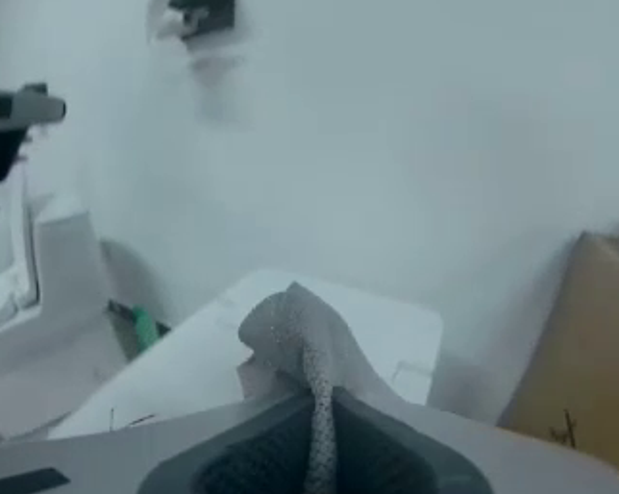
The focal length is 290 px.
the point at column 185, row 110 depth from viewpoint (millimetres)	724
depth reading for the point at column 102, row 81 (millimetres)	843
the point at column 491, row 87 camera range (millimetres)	413
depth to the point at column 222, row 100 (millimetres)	664
